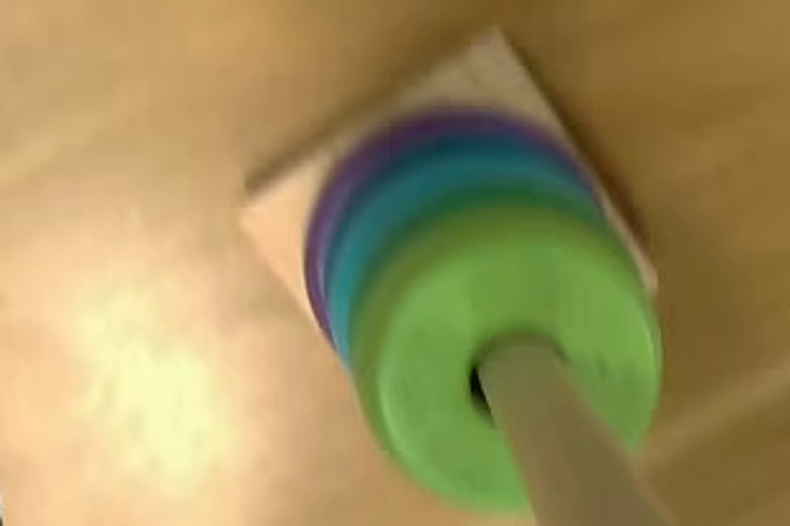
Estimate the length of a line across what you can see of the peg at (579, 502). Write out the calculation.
Real size ≈ 1.3 cm
Edges: (538, 521), (635, 478)
Size in the image = sqrt((635 - 538)^2 + (521 - 478)^2) = 106 px
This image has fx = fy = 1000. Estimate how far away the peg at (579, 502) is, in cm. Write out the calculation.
Depth = focal length * real size / size in the image = 1000 * 1.3 / 106 = 12.3 cm
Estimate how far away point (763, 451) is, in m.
0.305
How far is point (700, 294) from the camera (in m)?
0.295
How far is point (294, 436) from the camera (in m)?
0.287
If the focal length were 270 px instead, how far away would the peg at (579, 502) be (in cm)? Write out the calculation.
Depth = focal length * real size / size in the image = 270 * 1.3 / 106 = 3.3 cm
